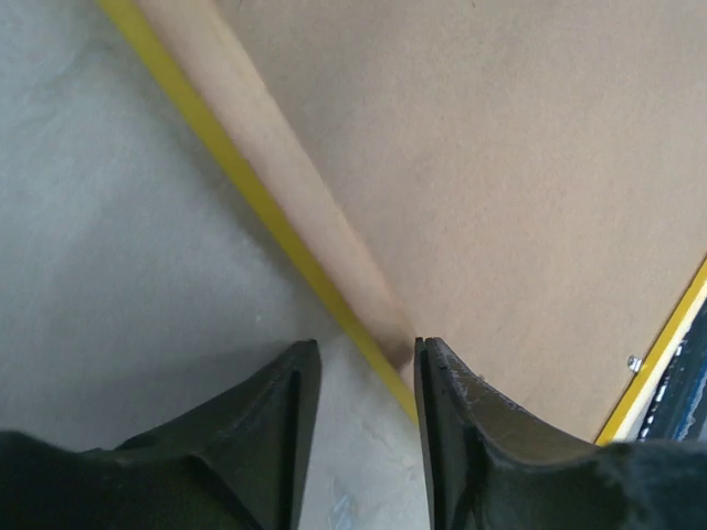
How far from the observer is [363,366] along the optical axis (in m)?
0.167

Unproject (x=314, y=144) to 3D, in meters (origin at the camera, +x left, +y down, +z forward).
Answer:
(0.011, -0.034, 0.135)

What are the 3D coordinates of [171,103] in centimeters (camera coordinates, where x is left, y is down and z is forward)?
(4.3, -3.9, 11.8)

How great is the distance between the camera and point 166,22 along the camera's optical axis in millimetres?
99

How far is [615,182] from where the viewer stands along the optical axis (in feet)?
0.754

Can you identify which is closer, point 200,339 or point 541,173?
point 200,339

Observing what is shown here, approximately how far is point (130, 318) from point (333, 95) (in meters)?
0.080

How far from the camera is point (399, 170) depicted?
0.153 m

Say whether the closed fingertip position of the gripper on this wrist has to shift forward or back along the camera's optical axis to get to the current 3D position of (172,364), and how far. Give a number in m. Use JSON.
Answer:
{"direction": "back", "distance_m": 0.018}

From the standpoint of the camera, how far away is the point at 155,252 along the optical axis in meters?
0.122

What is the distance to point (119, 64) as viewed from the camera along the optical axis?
0.362 feet

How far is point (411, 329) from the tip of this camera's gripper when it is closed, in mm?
21

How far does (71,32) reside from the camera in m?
0.105

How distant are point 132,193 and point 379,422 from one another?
0.375 ft

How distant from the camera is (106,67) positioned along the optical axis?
0.109m

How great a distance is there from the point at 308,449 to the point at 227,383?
3.2 centimetres

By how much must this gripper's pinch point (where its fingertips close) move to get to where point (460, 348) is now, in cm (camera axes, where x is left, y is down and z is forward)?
(-3.7, 0.6, 3.6)

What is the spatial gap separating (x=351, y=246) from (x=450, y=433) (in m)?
0.066

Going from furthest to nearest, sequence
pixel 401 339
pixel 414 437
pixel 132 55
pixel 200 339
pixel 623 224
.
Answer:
pixel 623 224 > pixel 414 437 > pixel 401 339 > pixel 200 339 > pixel 132 55

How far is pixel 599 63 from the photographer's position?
0.205m

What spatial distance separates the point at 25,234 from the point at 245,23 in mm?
69

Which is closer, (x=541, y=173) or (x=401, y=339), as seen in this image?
(x=401, y=339)

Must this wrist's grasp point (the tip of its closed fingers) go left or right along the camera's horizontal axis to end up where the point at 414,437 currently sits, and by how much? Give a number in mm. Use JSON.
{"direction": "right", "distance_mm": 20}

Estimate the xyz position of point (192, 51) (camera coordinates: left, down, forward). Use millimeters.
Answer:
(33, -44, 102)

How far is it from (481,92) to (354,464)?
14.2 centimetres

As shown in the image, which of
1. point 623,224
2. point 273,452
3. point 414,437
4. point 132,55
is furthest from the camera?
point 623,224

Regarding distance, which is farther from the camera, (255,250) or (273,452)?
(255,250)
